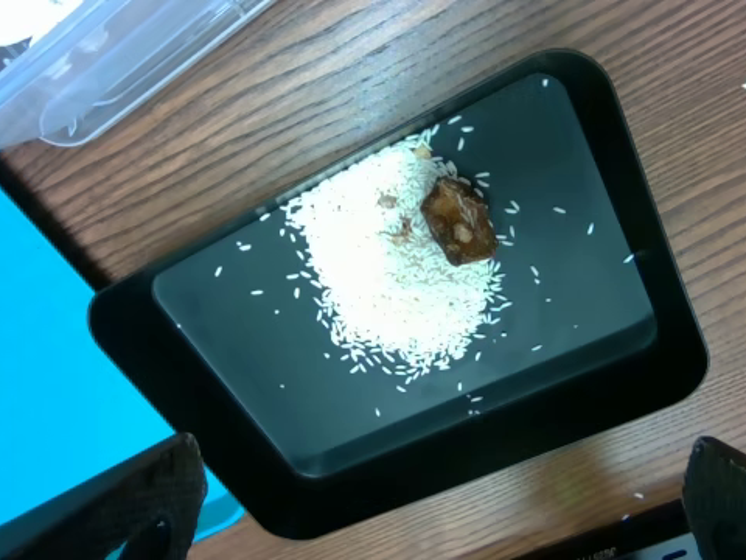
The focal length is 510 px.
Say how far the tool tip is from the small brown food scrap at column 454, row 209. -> 161 mm
